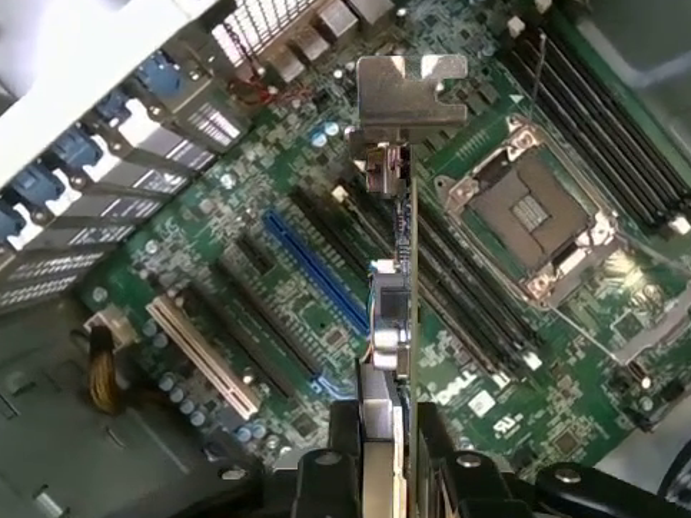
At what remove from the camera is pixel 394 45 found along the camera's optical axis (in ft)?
1.052

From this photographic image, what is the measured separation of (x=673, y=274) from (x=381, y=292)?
0.260 meters

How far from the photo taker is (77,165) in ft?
0.679

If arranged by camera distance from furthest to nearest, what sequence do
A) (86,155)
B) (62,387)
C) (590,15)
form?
(590,15) → (62,387) → (86,155)

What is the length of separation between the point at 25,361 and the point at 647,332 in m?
0.300

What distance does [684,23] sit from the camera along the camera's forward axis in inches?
10.24

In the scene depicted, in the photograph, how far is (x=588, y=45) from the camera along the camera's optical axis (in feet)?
1.061

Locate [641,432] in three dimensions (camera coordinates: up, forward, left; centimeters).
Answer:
(-10.7, 34.6, -18.2)

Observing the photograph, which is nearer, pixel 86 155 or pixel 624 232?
pixel 86 155

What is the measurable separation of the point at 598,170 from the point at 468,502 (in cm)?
28.0

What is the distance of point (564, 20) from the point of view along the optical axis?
32.1 cm

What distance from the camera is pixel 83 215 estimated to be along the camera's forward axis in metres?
0.240

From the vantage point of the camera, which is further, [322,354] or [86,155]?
[322,354]

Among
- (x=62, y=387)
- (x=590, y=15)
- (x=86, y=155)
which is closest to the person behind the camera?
(x=86, y=155)

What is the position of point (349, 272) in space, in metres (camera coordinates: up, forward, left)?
(-0.008, 0.328, -0.002)

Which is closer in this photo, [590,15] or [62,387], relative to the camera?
[62,387]

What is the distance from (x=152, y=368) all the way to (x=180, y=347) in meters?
0.026

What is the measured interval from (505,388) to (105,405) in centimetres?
22.0

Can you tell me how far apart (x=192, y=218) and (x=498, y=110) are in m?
0.188

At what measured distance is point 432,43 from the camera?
0.322m

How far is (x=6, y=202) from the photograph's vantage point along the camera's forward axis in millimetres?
209

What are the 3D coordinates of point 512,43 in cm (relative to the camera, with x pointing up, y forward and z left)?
(12.0, 31.0, -9.3)

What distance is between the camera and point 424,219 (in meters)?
0.326
